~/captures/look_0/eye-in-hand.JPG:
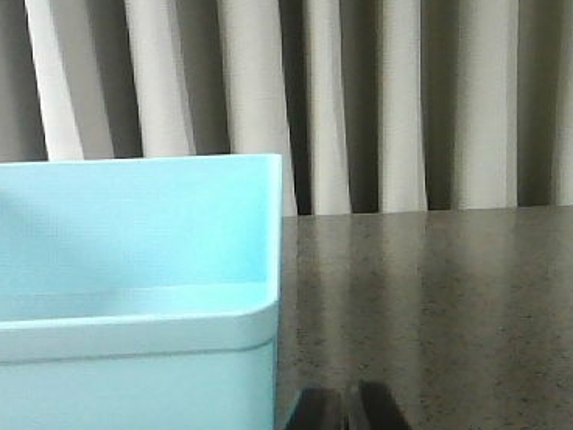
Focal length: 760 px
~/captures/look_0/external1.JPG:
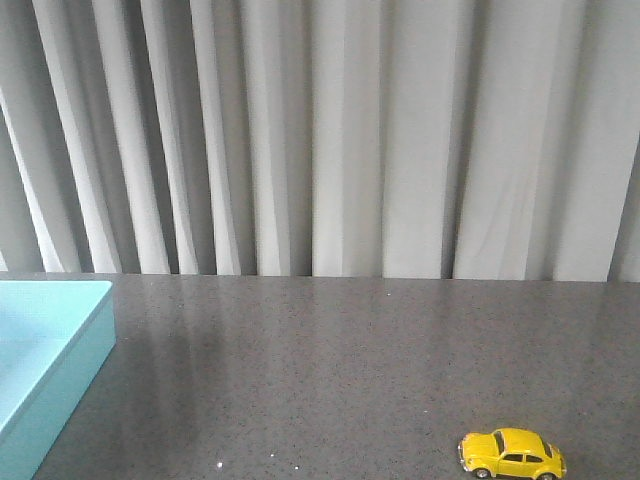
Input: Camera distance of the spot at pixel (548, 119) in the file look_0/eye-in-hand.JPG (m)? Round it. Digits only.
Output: 0.77
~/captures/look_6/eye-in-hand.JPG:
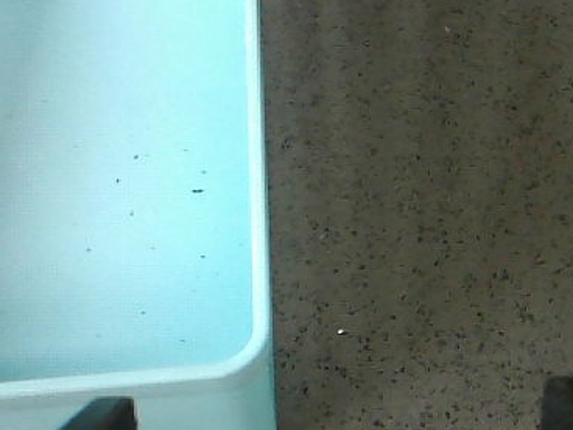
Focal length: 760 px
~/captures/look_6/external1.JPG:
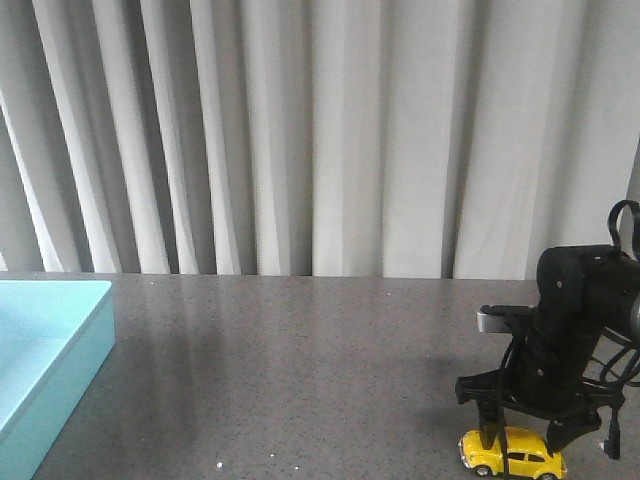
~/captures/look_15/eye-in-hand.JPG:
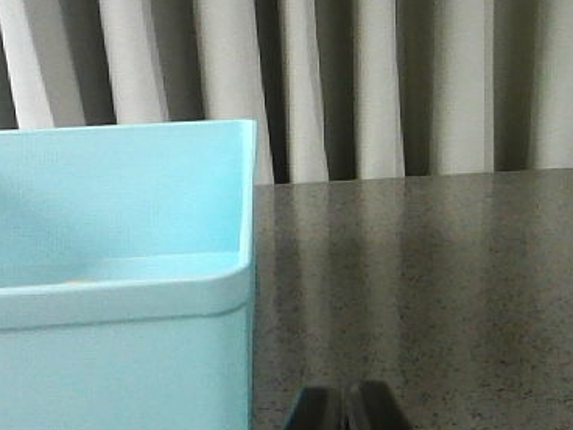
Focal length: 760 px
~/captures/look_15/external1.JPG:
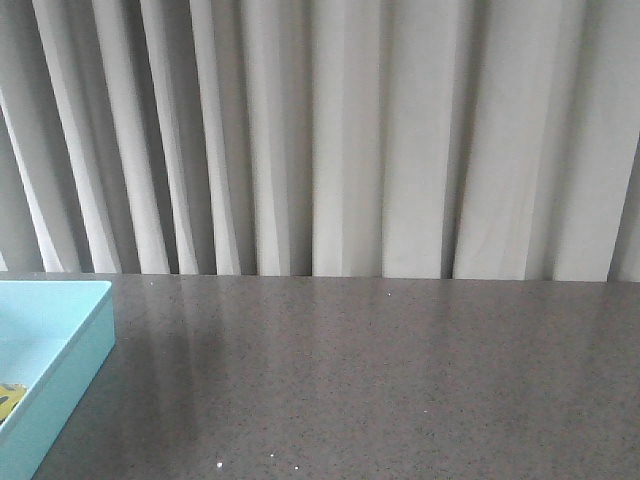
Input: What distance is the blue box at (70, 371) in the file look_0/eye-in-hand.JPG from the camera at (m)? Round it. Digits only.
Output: 0.27
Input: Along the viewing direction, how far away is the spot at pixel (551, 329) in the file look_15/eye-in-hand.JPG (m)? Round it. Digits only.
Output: 0.43
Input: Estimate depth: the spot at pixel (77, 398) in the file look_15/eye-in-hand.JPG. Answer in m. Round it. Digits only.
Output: 0.28
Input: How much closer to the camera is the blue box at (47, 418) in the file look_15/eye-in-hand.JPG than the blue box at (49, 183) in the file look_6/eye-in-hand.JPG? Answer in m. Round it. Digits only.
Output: 0.10
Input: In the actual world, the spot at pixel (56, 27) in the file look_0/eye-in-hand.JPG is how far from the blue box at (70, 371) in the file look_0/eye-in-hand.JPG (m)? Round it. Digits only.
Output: 0.54
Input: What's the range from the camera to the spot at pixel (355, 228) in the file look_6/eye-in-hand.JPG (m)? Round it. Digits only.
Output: 0.35
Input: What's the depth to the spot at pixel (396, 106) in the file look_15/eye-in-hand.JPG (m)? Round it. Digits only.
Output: 0.75
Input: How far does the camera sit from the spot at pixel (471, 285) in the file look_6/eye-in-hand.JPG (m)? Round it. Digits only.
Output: 0.32
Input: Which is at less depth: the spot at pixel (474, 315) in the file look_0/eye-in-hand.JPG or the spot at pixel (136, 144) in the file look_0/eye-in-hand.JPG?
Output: spot at pixel (474, 315) in the file look_0/eye-in-hand.JPG
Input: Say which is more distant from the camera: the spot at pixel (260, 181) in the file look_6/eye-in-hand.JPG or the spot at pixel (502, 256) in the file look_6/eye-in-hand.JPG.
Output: spot at pixel (502, 256) in the file look_6/eye-in-hand.JPG
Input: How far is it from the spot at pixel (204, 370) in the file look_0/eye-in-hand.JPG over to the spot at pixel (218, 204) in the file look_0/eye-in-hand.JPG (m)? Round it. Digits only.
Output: 0.31
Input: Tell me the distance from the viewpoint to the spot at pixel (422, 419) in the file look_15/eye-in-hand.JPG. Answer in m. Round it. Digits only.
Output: 0.35
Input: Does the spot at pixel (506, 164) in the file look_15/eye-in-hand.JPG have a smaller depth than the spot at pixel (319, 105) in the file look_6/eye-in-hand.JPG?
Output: No.
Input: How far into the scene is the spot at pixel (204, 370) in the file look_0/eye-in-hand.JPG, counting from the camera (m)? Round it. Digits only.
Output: 0.27
